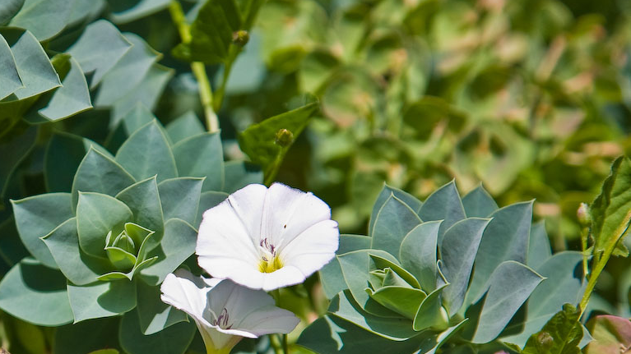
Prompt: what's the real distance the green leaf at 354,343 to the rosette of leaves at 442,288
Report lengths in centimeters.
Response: roughly 2.1cm

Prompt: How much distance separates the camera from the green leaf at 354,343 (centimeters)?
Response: roughly 18.4cm

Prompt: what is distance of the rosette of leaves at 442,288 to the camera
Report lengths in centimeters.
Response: roughly 17.3cm

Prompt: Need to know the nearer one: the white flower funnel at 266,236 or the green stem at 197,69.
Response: the white flower funnel

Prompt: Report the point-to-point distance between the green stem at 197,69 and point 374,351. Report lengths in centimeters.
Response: roughly 8.1cm

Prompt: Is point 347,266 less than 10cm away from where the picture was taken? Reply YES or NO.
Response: NO

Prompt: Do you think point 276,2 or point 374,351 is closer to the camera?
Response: point 374,351

